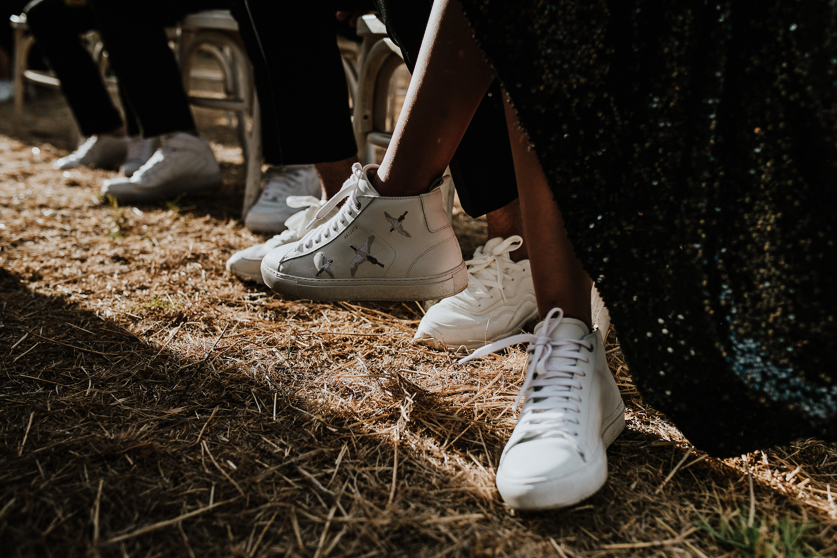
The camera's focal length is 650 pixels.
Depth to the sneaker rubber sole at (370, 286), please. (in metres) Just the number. 0.880
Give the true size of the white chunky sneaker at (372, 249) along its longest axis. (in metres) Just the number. 0.258
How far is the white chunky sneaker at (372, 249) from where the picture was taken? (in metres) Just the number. 0.860
